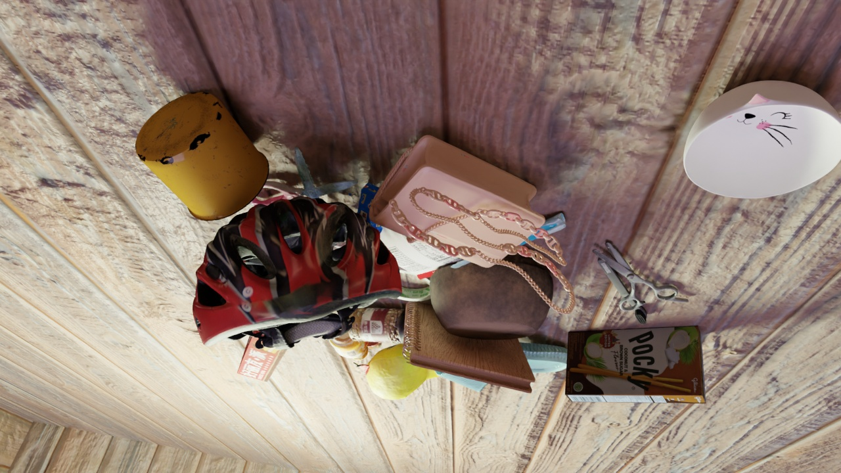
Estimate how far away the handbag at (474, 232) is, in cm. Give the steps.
Edge pixels: (373, 199), (575, 298)
Real size across the line of sight ≈ 22.2 cm
Apparent size = √((575 - 373)² + (298 - 199)²) = 225 px
Focal length ≈ 600 px
Depth = focal length · real size / apparent size = 600 · 22.2 / 225 = 59.2 cm
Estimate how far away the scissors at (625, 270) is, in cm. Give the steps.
Edge pixels: (605, 245), (687, 301)
Real size across the line of sight ≈ 12.4 cm
Apparent size = √((687 - 605)² + (301 - 245)²) = 99 px
Depth = focal length · real size / apparent size = 600 · 12.4 / 99 = 75.2 cm
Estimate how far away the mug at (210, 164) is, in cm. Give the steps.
Edge pixels: (160, 108), (245, 206)
Real size across the line of sight ≈ 13.6 cm
Apparent size = √((245 - 160)² + (206 - 108)²) = 130 px
Depth = focal length · real size / apparent size = 600 · 13.6 / 130 = 62.8 cm
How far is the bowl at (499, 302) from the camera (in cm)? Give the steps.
Edge pixels: (430, 294), (553, 294)
Real size across the line of sight ≈ 16.1 cm
Apparent size = 553 - 430 = 123 px
Depth = focal length · real size / apparent size = 600 · 16.1 / 123 = 78.5 cm
